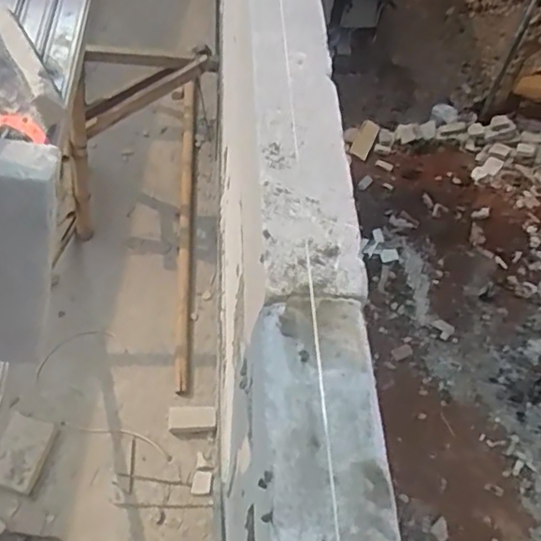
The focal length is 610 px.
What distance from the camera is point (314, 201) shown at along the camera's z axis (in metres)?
0.48

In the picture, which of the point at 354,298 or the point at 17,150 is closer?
the point at 354,298

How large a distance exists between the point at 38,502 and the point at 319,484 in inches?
101.10

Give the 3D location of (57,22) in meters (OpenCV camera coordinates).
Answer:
(-0.516, -0.601, 1.421)

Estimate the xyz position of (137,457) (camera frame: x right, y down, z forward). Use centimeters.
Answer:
(-58.6, 82.4, 267.4)

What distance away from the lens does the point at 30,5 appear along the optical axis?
148.3 centimetres

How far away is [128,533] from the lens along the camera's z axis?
2.50m

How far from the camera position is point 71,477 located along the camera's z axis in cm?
262.0

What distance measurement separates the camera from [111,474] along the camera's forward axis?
103.70 inches

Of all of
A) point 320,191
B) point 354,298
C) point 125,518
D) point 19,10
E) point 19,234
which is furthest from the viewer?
point 125,518

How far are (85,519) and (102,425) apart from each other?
403mm

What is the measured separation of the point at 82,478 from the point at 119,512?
0.731 feet

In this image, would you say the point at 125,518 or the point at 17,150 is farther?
the point at 125,518

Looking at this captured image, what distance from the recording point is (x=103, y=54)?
2.56 meters

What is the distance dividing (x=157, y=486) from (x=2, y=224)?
2.30m

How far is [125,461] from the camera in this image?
264.7 centimetres

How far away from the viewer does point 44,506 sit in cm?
255.5

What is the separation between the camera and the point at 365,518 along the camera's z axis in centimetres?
35.8

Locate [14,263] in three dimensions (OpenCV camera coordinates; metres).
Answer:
(-0.243, -0.007, 0.562)

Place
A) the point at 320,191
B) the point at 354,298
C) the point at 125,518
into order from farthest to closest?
the point at 125,518
the point at 320,191
the point at 354,298

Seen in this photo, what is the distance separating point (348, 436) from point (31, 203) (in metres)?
0.34

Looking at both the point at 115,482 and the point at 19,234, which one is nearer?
the point at 19,234

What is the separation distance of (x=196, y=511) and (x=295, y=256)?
2.35m
